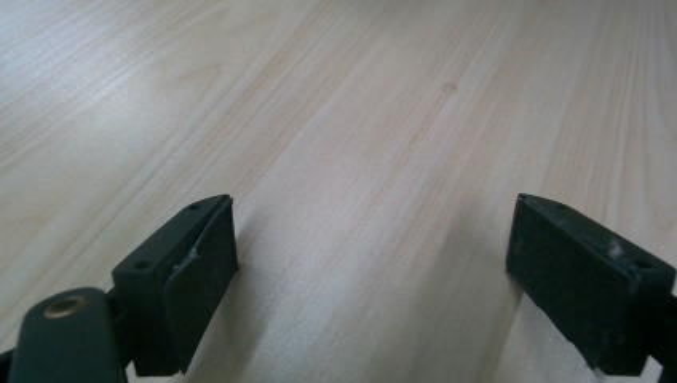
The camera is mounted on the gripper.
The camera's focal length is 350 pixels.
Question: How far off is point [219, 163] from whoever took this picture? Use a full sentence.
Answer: The camera sees point [219, 163] at a depth of 4.8 inches.

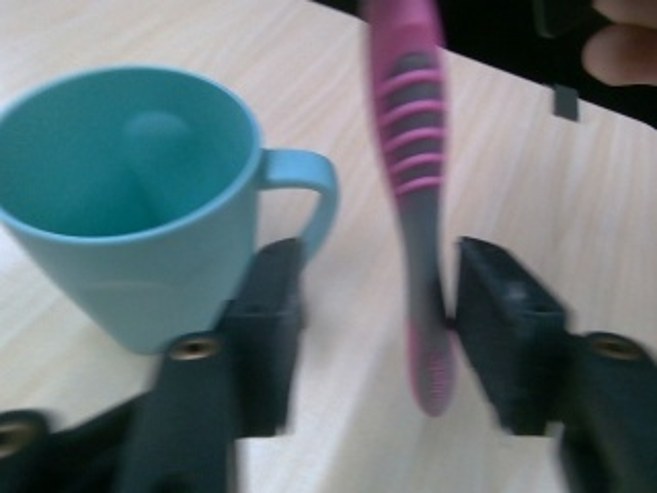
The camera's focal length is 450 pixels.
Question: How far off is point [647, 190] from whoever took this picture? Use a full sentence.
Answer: The camera sees point [647, 190] at a depth of 12.7 inches.

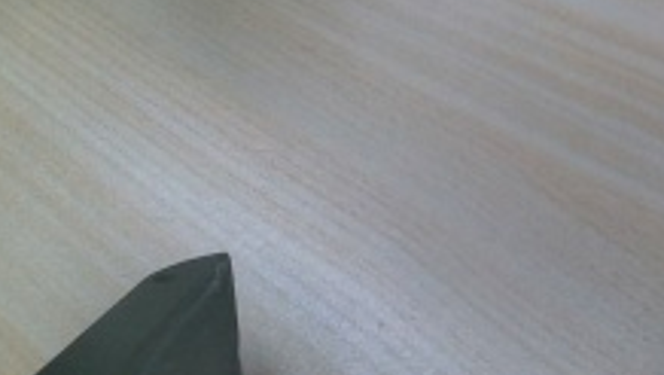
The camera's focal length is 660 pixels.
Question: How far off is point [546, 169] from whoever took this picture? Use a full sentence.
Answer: The camera sees point [546, 169] at a depth of 4.7 inches.

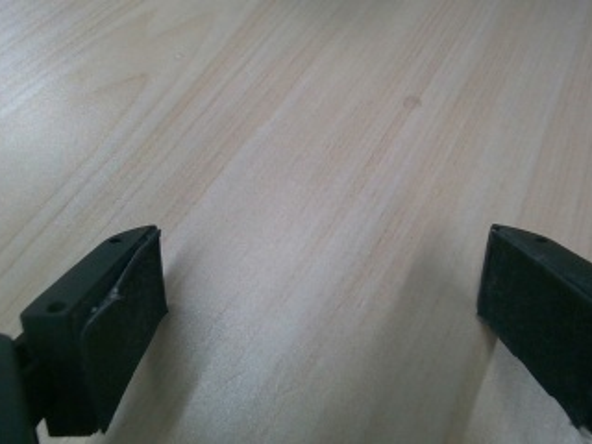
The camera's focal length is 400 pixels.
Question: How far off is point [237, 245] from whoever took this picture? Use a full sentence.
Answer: The camera sees point [237, 245] at a depth of 4.5 inches.

